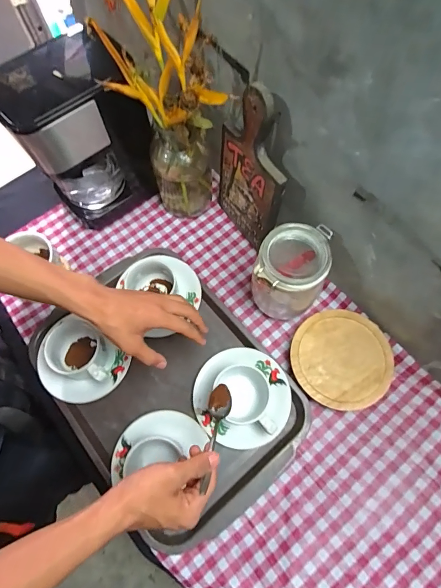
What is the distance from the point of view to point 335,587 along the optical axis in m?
0.43

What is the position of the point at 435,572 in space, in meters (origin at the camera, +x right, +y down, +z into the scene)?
(0.267, 0.346, 0.433)

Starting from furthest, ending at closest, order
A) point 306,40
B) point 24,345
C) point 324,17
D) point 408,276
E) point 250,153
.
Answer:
point 24,345 > point 250,153 > point 408,276 > point 306,40 > point 324,17

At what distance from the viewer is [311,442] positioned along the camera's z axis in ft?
1.72

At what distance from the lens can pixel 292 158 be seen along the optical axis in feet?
1.59

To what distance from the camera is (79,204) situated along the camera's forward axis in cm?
63.6

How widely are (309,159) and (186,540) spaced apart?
21.08 inches

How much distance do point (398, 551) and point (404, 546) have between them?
0.033 ft

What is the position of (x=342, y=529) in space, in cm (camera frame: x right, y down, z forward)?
(15.9, 30.8, 45.6)

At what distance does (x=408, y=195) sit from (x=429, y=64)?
0.402ft

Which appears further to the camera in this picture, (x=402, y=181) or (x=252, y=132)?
(x=252, y=132)

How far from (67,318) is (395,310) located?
504 mm

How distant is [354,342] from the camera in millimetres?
547

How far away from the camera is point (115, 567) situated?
102.9cm

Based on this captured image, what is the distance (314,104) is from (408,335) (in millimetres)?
344

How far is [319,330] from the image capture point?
55.9 cm

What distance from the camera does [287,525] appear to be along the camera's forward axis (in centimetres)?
47.4

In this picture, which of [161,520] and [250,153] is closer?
[161,520]

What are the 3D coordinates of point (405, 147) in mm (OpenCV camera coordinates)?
(180, -142, 338)

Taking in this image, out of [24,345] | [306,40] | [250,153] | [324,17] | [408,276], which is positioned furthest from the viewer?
[24,345]

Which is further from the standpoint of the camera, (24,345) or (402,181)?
(24,345)

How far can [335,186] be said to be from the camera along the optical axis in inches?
17.71

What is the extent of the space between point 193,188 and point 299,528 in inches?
22.89
